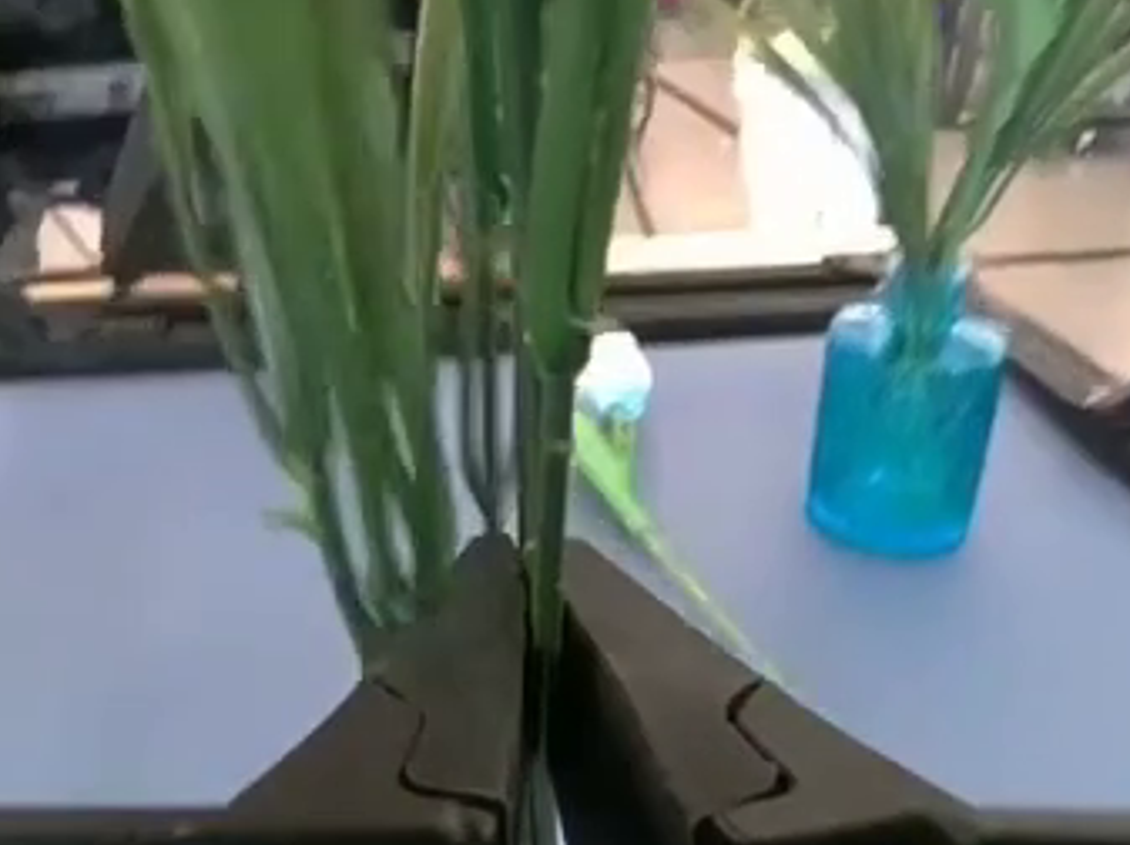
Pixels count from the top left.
### Suppose a fan blew on the blue vase from the side that faces away from the centre of the picture. Which way would it get pushed, right or left?
left

### Which border of the frame, left or right, lies nearest the blue vase?
right

